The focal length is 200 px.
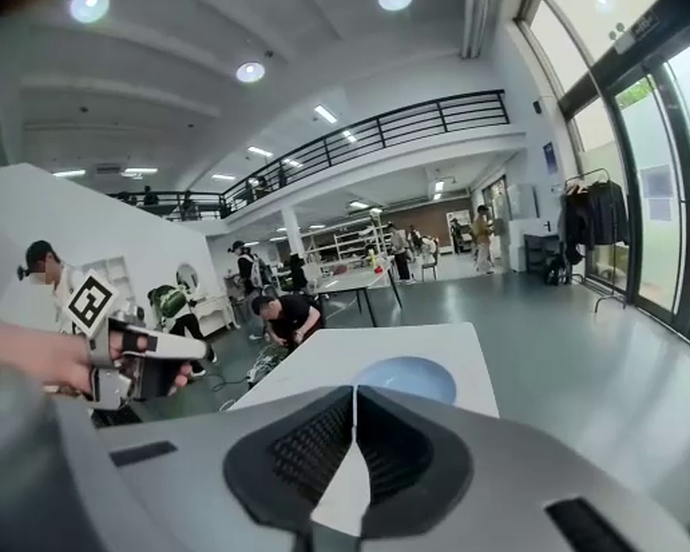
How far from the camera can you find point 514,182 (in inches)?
135.75

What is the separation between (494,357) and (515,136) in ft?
12.826

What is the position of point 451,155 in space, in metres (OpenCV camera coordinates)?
(1.913, -2.257, 3.172)

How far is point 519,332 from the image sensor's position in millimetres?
1566

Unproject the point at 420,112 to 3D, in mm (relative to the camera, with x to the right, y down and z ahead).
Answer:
(1438, -3286, 3297)

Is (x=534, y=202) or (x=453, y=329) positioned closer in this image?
(x=453, y=329)

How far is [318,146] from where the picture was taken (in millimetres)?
4468

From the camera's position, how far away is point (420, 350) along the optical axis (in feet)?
1.961

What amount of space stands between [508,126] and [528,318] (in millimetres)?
3413

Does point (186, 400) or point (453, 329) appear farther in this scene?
point (186, 400)

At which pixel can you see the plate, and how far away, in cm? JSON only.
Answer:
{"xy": [407, 381], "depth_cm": 46.6}

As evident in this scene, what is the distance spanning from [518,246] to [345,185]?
366.6 cm

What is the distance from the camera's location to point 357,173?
13.001ft

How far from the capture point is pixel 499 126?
8.533 ft

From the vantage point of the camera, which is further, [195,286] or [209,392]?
[195,286]

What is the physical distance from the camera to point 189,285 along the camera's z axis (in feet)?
11.090

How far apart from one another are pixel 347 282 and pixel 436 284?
8.205 feet

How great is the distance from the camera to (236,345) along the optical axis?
304.6 cm
